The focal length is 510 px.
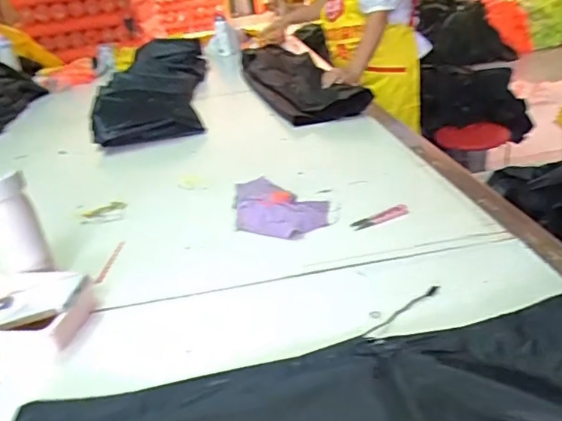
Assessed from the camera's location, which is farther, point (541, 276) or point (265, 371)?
point (541, 276)

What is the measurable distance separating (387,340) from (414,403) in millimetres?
84

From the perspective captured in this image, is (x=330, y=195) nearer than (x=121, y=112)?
Yes

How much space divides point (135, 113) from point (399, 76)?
92.5cm

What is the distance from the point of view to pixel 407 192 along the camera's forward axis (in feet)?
2.864

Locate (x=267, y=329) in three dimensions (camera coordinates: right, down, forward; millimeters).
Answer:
(-17, 143, 618)

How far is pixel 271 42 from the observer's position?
257.0 cm

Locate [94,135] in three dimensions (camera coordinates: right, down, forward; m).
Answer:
(-0.479, -0.191, 1.316)

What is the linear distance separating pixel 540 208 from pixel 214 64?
1.663 meters

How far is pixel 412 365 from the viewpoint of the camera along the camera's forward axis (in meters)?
0.522

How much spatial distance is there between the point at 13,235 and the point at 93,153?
64.4 centimetres

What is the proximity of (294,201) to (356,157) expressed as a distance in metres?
0.225

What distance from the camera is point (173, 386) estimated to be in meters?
0.541

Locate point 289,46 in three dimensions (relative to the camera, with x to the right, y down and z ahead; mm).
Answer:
(42, -807, 2523)

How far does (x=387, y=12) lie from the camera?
1.759 metres

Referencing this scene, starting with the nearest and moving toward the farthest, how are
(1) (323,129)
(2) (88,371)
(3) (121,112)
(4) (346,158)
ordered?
1. (2) (88,371)
2. (4) (346,158)
3. (1) (323,129)
4. (3) (121,112)

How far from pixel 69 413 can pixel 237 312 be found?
0.217 m

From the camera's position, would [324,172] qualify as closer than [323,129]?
Yes

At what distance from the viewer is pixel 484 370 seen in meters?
0.503

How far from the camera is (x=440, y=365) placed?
51.3 centimetres

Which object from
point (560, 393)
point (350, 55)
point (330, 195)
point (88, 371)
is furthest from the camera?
point (350, 55)

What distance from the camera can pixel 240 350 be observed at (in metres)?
0.600

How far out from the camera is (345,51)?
77.01 inches
